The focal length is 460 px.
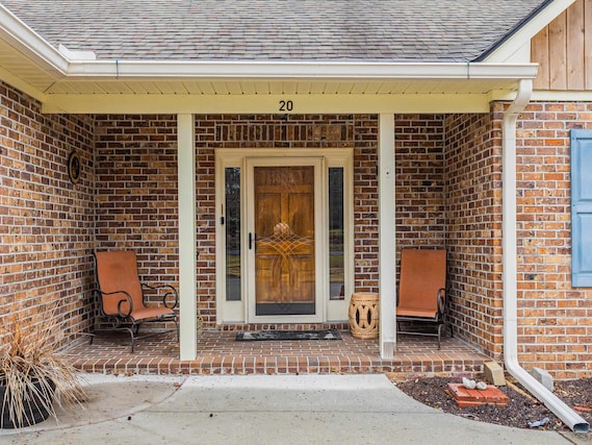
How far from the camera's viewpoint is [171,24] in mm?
4789

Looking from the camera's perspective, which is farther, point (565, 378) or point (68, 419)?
point (565, 378)

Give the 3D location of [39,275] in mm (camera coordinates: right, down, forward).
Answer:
(-2192, 453, 3887)

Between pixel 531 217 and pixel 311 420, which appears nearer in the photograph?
pixel 311 420

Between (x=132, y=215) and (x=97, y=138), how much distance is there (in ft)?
3.11

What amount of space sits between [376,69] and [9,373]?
325 centimetres

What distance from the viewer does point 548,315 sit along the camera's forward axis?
3.94m

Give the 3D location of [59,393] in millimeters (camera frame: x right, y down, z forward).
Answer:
(-1623, 1172, 3132)

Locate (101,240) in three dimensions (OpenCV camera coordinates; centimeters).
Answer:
(-219, 20, 514)

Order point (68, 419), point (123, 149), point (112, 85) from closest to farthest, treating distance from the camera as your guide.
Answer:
point (68, 419)
point (112, 85)
point (123, 149)

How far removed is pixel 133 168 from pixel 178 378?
2.50 meters

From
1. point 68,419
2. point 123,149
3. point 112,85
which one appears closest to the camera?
point 68,419

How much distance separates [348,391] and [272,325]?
1782mm

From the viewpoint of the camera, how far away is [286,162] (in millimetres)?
5280

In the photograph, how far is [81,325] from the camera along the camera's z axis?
470 cm

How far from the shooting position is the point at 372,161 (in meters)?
5.27

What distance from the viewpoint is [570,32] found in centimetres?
394

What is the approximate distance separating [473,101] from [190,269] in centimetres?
284

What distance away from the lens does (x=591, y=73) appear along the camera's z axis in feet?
12.9

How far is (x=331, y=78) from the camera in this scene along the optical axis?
352 centimetres

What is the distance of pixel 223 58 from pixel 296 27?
133 cm

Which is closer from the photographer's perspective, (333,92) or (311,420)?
(311,420)

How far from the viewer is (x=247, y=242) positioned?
5.26m
